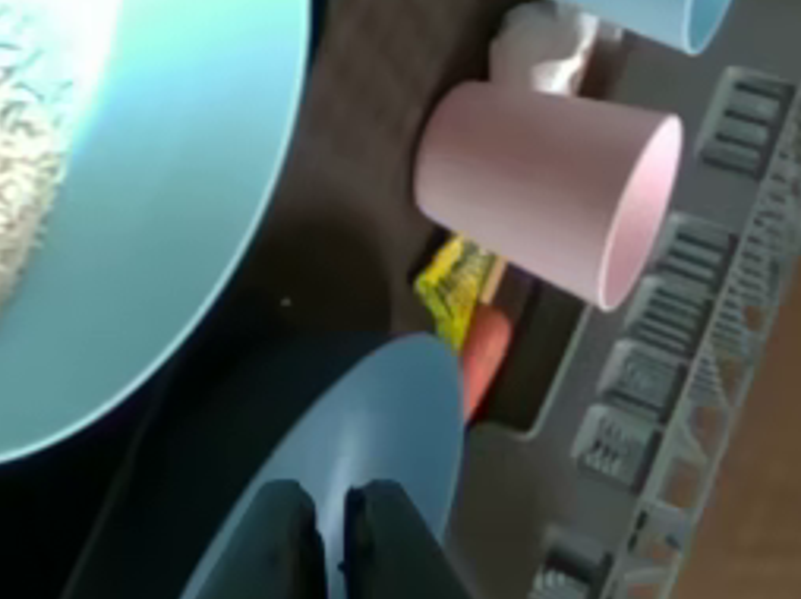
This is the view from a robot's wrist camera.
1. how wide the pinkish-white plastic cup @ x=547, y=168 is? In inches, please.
approx. 2.4 inches
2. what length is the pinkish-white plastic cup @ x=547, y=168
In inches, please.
approx. 4.0 inches
